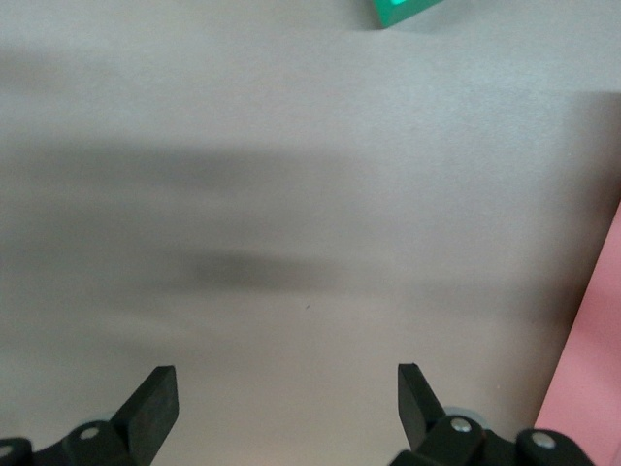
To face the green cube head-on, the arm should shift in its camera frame up.
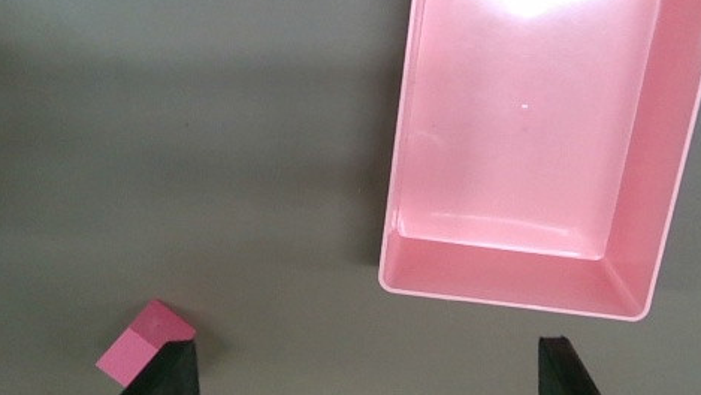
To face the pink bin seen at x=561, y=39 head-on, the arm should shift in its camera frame up.
